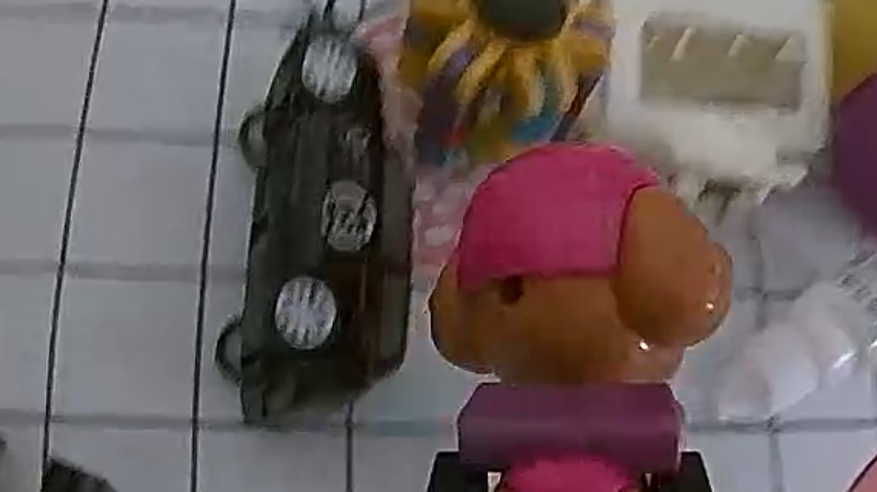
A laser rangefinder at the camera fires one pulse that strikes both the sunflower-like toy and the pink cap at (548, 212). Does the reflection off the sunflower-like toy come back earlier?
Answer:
No.
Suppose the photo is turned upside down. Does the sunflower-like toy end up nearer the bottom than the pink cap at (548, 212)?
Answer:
Yes.
